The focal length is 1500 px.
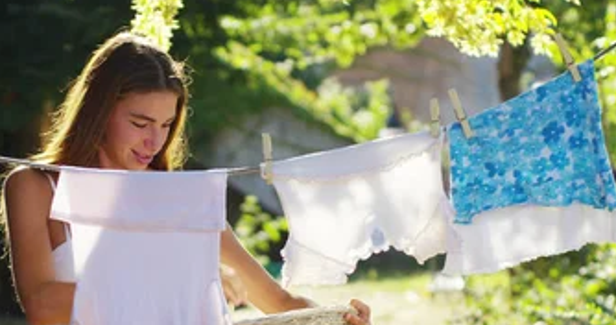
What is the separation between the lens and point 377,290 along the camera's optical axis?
14.2 m

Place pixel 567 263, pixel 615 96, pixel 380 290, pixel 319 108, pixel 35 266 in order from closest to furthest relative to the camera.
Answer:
pixel 35 266 < pixel 615 96 < pixel 567 263 < pixel 380 290 < pixel 319 108

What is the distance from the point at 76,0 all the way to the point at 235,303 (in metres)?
6.61

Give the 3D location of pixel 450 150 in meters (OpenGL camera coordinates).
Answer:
(0.31, 0.03, -3.27)

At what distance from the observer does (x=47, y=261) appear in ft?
9.57

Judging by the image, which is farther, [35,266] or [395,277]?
[395,277]

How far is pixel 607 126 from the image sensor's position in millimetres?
7802

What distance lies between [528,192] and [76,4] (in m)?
6.73

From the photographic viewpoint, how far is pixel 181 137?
132 inches

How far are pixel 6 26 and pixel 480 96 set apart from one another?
159 inches

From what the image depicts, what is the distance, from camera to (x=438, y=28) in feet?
13.5

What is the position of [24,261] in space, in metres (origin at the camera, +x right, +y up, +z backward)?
(-0.55, -0.19, -2.90)

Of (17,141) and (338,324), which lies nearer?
(338,324)

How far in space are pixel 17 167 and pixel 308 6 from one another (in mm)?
7783

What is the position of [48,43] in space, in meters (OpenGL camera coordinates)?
(-1.78, 0.82, -10.27)

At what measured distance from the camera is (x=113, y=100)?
3051mm

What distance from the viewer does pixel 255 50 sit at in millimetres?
10723

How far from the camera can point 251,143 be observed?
50.4ft

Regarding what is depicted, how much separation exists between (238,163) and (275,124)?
0.95 meters

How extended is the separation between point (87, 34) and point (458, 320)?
11.8 feet

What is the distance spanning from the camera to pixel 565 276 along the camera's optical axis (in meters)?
7.14

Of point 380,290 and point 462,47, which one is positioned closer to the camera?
point 462,47

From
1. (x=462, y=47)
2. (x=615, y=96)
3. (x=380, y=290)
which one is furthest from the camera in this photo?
(x=380, y=290)
